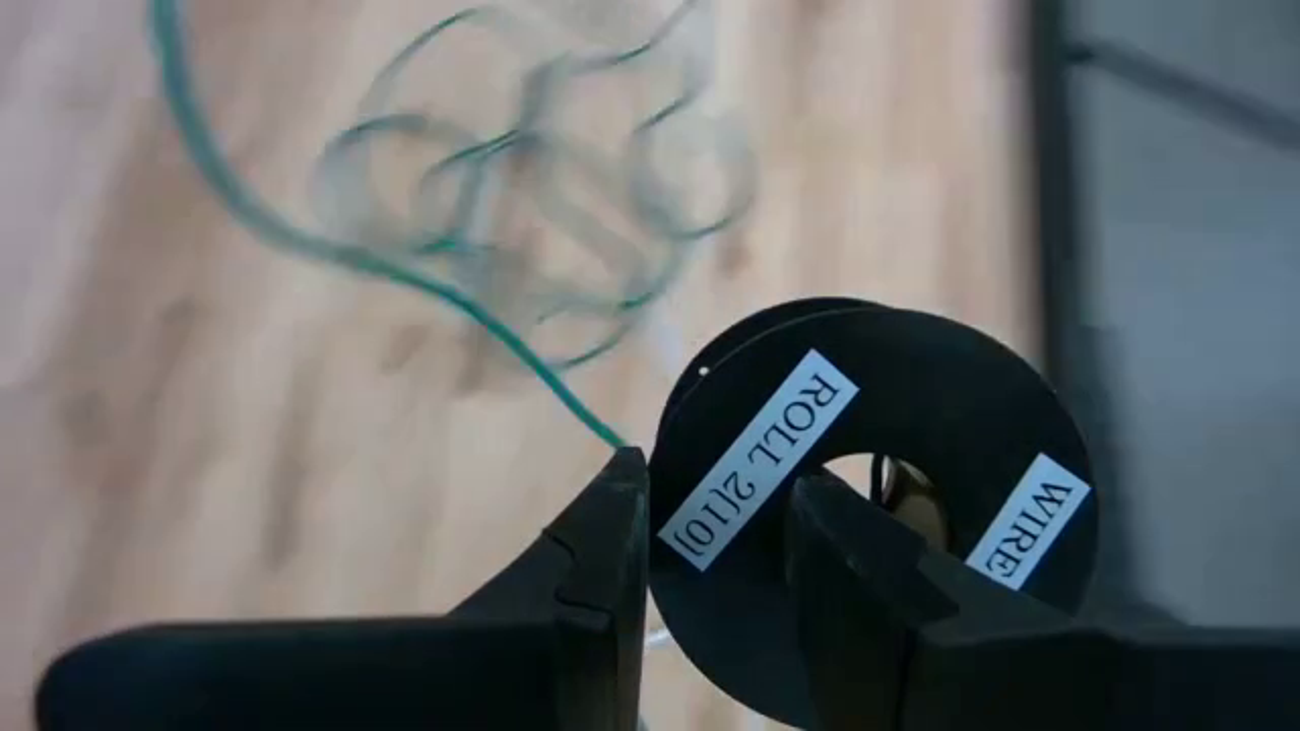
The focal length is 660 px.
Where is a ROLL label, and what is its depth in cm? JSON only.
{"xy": [815, 394], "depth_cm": 10.4}
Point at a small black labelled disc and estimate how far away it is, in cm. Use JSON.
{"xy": [955, 409], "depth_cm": 10.5}
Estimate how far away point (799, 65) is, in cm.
44.1
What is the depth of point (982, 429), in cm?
10.5
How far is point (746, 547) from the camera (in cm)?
10.4
